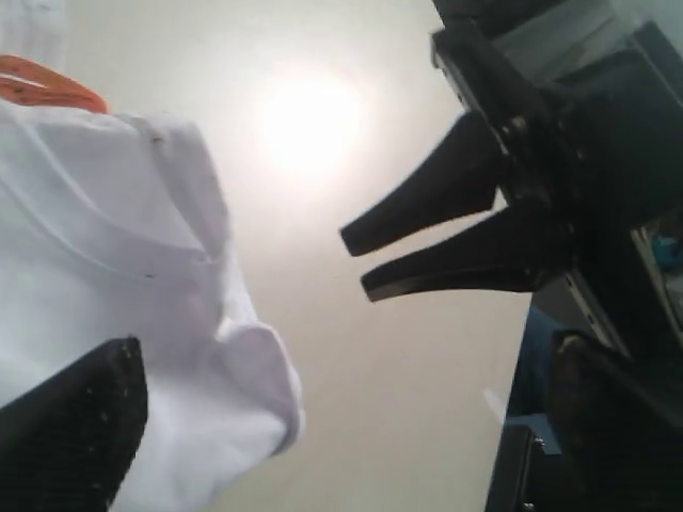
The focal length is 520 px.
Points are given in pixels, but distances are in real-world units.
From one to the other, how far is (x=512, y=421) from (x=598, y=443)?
47.4cm

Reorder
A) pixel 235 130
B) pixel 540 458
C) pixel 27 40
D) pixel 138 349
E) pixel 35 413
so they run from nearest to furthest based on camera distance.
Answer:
pixel 35 413 → pixel 138 349 → pixel 27 40 → pixel 235 130 → pixel 540 458

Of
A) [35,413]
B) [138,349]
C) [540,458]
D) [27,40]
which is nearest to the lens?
[35,413]

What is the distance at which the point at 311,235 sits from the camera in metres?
0.376

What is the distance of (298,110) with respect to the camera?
410 millimetres

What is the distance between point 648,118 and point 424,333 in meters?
0.318

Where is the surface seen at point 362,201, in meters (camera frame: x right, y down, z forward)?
(0.019, -0.027, 0.444)

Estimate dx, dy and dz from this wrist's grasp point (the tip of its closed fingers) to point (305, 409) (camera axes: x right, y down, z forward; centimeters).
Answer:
(-2.2, 7.6, 20.4)

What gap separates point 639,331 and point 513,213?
0.055 metres

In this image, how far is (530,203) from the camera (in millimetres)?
184

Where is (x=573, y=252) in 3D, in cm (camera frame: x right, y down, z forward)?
(8.0, 0.7, 18.1)

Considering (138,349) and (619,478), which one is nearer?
(619,478)

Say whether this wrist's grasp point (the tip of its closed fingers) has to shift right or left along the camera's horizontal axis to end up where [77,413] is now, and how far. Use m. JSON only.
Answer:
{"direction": "left", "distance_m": 0.047}

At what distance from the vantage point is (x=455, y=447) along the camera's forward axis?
0.448 metres

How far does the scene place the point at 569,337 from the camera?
4.32 inches

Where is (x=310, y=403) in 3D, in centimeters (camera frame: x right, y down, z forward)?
(-1.8, 10.6, 32.7)

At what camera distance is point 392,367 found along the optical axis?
409 mm

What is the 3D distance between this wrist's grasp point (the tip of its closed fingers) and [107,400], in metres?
0.049

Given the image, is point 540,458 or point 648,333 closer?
point 648,333

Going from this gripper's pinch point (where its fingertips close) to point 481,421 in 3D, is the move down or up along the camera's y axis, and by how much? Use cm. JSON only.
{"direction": "down", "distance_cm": 14.6}

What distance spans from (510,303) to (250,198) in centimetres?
42.4

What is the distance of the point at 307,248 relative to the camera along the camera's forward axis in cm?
36.8

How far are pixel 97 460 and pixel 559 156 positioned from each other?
0.523 feet

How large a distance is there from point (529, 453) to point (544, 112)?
408 mm

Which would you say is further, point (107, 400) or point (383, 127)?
point (383, 127)

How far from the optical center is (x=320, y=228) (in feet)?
1.270

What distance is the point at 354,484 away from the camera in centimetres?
33.9
